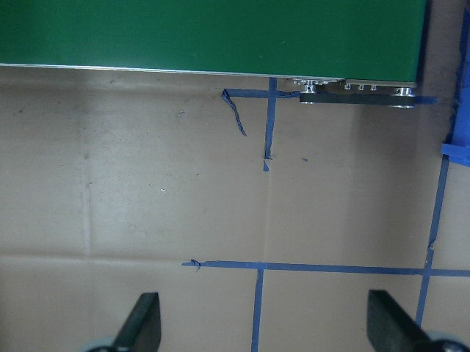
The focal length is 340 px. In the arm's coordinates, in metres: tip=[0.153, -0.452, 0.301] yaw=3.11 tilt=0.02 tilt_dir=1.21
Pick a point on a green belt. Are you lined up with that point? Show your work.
Green belt: pixel (205, 34)
Where the gripper would land: (247, 188)
Error right in the image ≈ -0.043 m
Error up in the image ≈ 0.182 m
Image right, in the arm's axes = (cos(yaw), sin(yaw)) = (cos(3.11), sin(3.11)) = (-1.000, 0.032)
Image up, in the arm's axes = (-sin(yaw), cos(yaw)) = (-0.032, -1.000)
Move = error right × image right + error up × image up = -0.043 × (-1.000, 0.032) + 0.182 × (-0.032, -1.000) = (0.037, -0.183) m
Goal = tip + move = (0.153, -0.452) + (0.037, -0.183) = (0.190, -0.635) m
Length of the move = √(0.037² + (-0.183)²) = 0.187 m
Lined up (within 0.02 m)? 0.187 ≥ 0.02, so no
